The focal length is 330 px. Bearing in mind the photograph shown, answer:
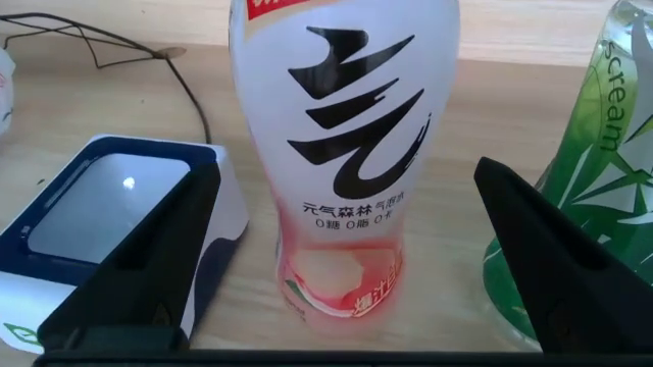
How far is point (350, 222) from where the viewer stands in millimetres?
107

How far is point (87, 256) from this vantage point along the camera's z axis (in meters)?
0.149

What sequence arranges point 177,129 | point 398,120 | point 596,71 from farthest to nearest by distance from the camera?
point 177,129 → point 596,71 → point 398,120

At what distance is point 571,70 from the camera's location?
32.8cm

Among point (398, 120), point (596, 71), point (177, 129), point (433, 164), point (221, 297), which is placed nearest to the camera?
point (398, 120)

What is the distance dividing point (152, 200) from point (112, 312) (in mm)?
117

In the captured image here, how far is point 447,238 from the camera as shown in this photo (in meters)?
0.211

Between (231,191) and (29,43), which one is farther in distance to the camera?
(29,43)

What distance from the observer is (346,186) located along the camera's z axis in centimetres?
9.3

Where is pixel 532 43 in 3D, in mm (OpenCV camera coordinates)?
(209, -142, 330)

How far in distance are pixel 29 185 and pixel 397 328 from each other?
0.984ft

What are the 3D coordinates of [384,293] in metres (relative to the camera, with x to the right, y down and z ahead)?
(0.026, 0.048, 0.144)

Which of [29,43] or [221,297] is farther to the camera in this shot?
[29,43]

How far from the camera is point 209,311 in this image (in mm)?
184

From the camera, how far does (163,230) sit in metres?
0.086

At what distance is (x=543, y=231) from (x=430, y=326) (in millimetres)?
110

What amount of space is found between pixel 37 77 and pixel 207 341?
441 millimetres

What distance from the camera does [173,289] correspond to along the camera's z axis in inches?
3.34

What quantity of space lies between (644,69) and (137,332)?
0.444ft

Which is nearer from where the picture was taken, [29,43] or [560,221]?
[560,221]

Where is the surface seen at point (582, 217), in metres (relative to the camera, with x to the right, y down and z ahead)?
(0.092, 0.012, 0.117)

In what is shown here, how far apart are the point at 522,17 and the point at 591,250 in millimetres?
329

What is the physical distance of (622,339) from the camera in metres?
0.062
